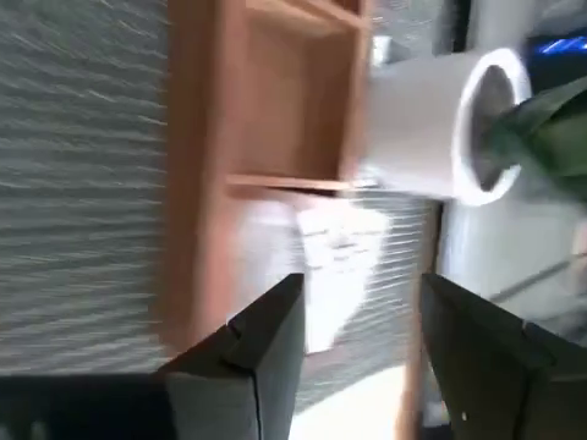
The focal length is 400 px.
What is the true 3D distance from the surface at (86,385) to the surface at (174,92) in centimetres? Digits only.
15.7

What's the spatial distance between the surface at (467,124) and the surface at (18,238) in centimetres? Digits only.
21.9

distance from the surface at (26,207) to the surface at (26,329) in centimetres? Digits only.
4.8

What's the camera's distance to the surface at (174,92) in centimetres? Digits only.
17.4

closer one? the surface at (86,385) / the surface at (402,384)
surface at (86,385)

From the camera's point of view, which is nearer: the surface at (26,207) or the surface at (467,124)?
surface at (26,207)

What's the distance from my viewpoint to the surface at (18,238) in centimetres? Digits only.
15.7

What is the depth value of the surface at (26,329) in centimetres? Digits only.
16.4

